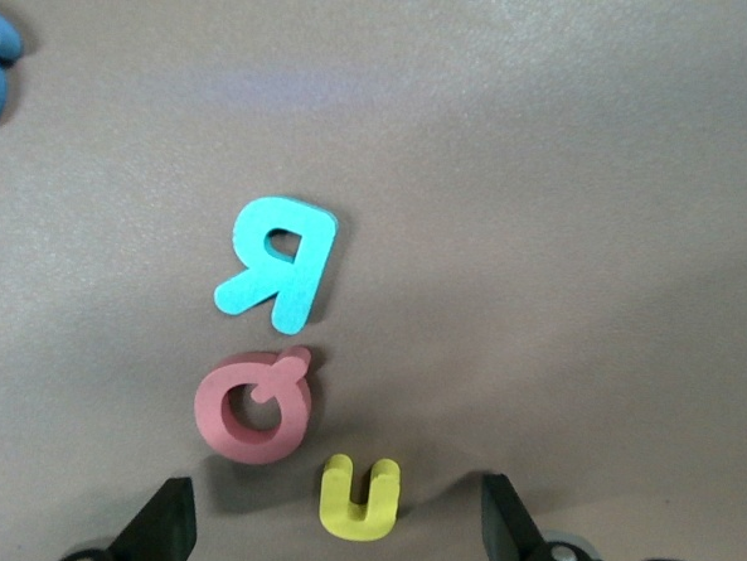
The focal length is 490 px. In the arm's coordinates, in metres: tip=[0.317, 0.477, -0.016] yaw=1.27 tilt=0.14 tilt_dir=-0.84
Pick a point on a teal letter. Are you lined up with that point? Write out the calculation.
Teal letter: pixel (273, 274)
Going straight down, the gripper lands at: (338, 482)
Gap right in the image ≈ -0.013 m
Gap up in the image ≈ 0.075 m
Image right, in the arm's axes = (cos(yaw), sin(yaw)) = (cos(1.27), sin(1.27)) = (0.296, 0.955)
Image up, in the arm's axes = (-sin(yaw), cos(yaw)) = (-0.955, 0.296)
Move = gap right × image right + gap up × image up = -0.013 × (0.296, 0.955) + 0.075 × (-0.955, 0.296) = (-0.075, 0.010) m
Goal = tip + move = (0.317, 0.477) + (-0.075, 0.010) = (0.242, 0.487) m
Distance to move = √((-0.075)² + 0.010²) = 0.076 m
Lined up (within 0.02 m)? 0.076 ≥ 0.02, so no
